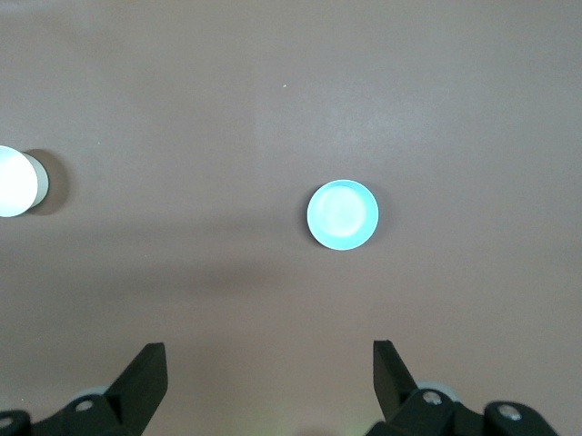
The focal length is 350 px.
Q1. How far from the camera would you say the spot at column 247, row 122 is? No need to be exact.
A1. approximately 0.61 meters

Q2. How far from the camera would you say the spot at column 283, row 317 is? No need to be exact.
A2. approximately 0.67 meters

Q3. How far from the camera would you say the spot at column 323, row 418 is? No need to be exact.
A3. approximately 0.70 meters

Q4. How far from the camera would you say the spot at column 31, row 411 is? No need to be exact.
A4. approximately 0.70 meters

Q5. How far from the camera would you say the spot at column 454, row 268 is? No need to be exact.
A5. approximately 0.65 meters

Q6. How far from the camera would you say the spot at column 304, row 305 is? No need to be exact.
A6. approximately 0.66 meters

